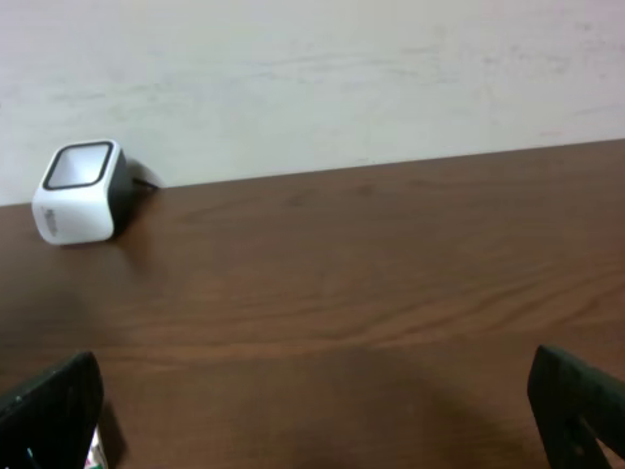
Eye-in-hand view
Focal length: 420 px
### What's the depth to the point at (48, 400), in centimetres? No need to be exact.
Depth: 7 centimetres.

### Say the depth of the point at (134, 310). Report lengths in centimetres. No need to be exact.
Roughly 37 centimetres.

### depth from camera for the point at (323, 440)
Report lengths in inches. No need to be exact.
Around 10 inches.

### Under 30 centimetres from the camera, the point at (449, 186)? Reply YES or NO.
NO

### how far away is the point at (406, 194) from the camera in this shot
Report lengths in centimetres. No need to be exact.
Estimated at 52 centimetres.

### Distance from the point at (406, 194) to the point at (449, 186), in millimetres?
Close to 57 millimetres.

